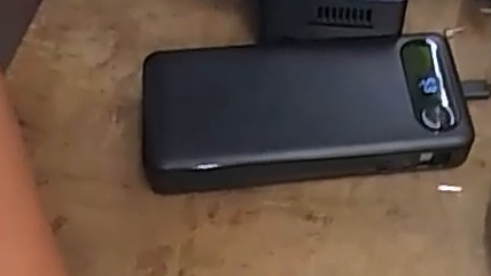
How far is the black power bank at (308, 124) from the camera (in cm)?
37.1
